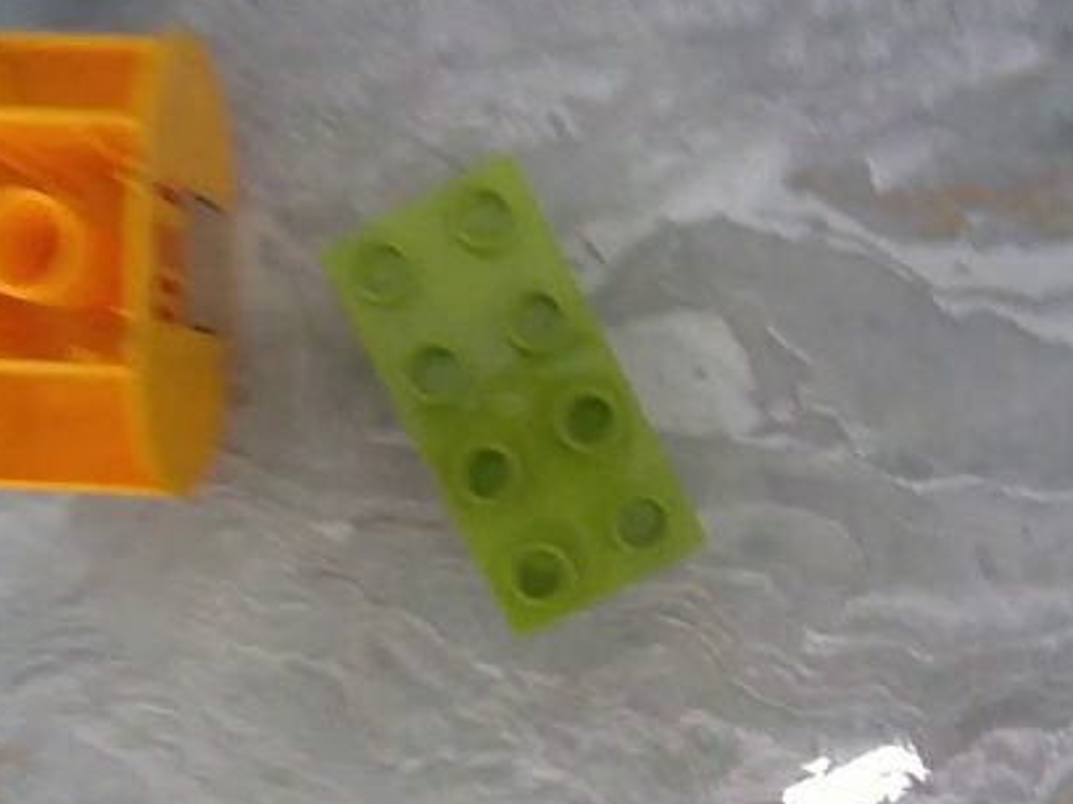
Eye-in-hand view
In the camera's view, which way would the orange hollow frame lego @ (x=64, y=199) need to slide to line up with the lime green lego @ (x=470, y=312): left or right? -> Right
Pushing it toward the image centre, which direction does the orange hollow frame lego @ (x=64, y=199) go: right or left? -> Right
